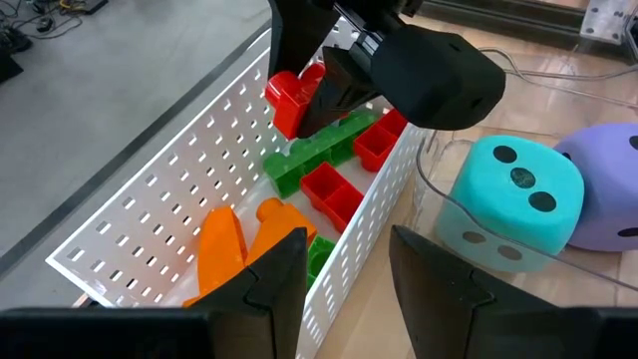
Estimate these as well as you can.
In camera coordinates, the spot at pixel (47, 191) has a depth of 143.8 centimetres.
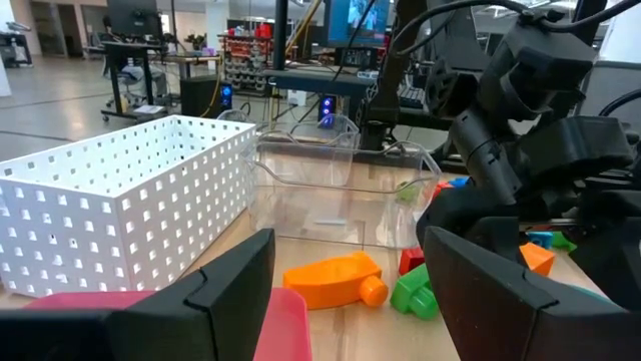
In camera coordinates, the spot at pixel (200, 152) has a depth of 35.7 centimetres.
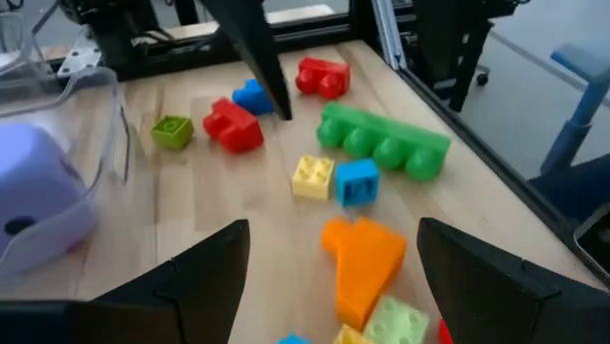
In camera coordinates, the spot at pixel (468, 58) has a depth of 58.5 centimetres.
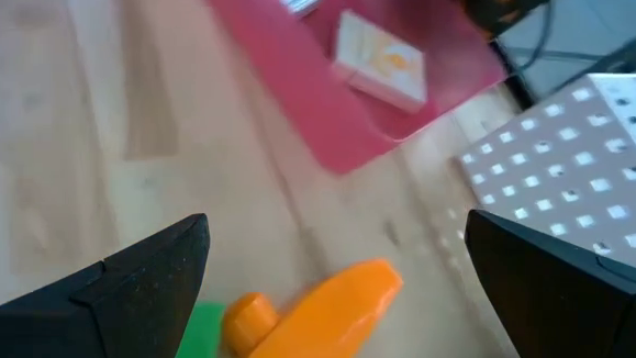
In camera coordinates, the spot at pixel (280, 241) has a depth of 22.1 centimetres.
